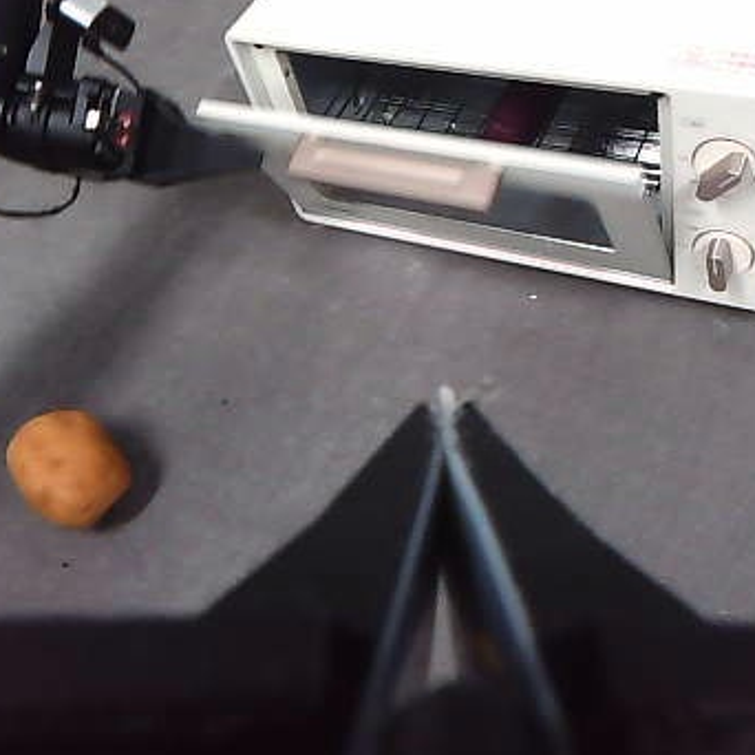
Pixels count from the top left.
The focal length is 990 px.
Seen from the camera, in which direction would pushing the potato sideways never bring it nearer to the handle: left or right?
left

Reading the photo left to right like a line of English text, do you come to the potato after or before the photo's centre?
before

